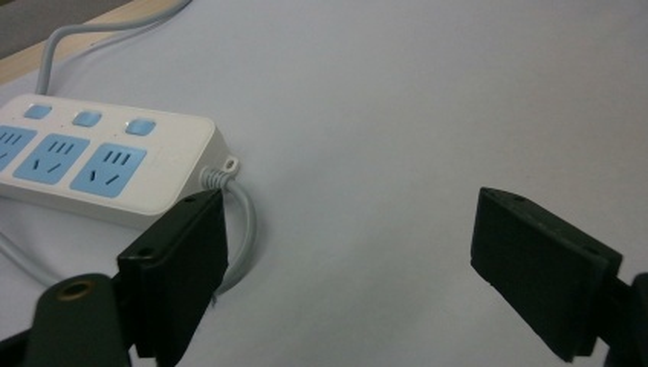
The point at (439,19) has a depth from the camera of 11.6 inches.
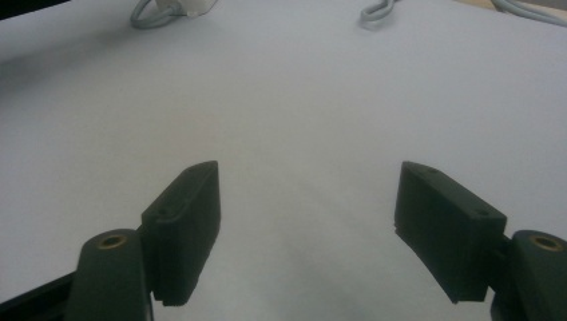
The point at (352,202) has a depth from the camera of 7.4 inches.
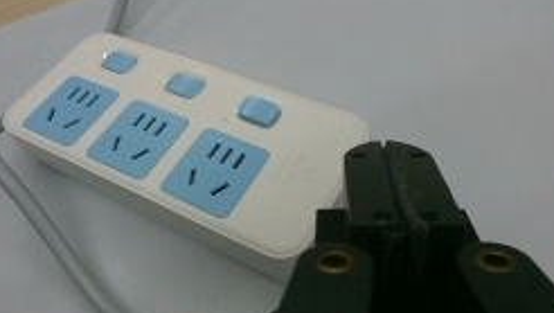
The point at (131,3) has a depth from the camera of 13.0 inches.
